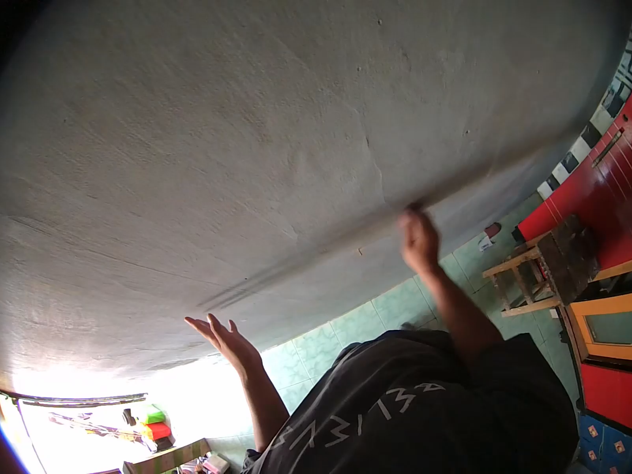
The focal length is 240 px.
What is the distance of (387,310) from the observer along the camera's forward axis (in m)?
1.371

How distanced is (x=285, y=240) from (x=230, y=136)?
210mm

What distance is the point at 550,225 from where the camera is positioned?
73.3 cm

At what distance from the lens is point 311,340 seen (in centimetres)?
146.6

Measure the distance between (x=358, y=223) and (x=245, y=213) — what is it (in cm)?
22.2

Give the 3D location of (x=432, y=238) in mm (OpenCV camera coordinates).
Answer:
(232, 3, 446)

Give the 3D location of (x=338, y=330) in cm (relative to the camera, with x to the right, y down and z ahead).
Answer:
(13.6, 57.7, 141.5)

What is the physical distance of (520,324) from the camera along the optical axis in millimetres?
972

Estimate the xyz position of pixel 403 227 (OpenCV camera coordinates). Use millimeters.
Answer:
(174, -20, 465)

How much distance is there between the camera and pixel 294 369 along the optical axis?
4.730 ft

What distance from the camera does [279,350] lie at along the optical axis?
152.6 centimetres

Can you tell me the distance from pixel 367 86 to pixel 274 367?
1.741 meters

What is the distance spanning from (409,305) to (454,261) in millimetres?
384

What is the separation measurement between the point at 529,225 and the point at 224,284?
4.568ft

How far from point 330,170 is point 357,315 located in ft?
4.279

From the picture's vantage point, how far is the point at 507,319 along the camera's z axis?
1030mm

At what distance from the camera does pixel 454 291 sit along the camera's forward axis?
39.9 centimetres

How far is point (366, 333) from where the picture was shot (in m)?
1.357
